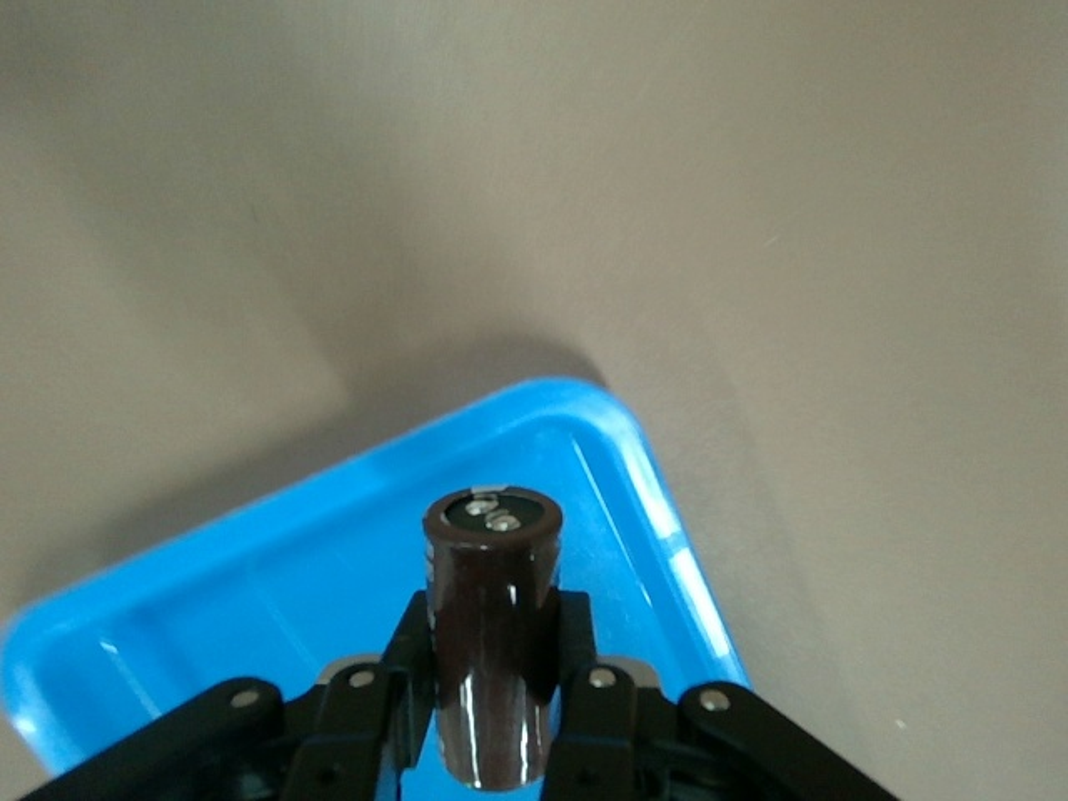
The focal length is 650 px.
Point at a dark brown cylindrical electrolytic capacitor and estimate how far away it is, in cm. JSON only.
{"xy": [491, 538], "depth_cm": 13.4}
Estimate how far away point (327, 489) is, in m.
0.23
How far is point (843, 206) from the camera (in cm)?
24.6
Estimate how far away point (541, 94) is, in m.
0.23
